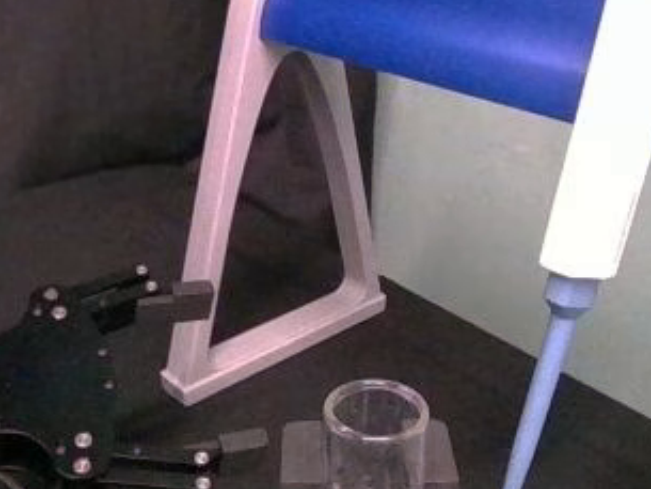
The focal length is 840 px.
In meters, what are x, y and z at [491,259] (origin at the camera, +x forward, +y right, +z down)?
(0.981, 0.191, 0.016)

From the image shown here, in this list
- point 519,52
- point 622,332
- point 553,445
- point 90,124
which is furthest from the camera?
point 622,332

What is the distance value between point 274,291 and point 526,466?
0.322 meters

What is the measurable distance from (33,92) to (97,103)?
2.49 inches

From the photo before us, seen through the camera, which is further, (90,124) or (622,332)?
(622,332)

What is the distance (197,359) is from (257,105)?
6.15 inches

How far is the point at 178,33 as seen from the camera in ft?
2.611

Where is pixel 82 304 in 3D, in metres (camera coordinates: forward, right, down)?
(0.352, -0.102, 0.025)

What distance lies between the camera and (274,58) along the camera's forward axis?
0.456m

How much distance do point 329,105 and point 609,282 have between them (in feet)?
1.580

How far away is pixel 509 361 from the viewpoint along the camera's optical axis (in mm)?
558

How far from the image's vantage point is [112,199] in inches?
29.86

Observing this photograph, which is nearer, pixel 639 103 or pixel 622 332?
pixel 639 103

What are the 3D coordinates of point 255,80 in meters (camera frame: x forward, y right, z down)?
(0.453, -0.039, -0.090)

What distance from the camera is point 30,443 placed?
0.998ft

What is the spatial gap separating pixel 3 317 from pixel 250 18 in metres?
0.297

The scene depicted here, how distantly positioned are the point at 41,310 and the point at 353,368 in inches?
9.82

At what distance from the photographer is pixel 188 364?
50.2 cm

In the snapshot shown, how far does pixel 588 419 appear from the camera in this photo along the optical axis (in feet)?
1.673

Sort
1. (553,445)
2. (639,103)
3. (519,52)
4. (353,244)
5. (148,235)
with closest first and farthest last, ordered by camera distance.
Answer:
1. (639,103)
2. (519,52)
3. (553,445)
4. (353,244)
5. (148,235)

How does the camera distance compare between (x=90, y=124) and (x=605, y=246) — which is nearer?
(x=605, y=246)

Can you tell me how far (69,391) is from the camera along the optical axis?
31.7 cm

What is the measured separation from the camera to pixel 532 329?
970mm
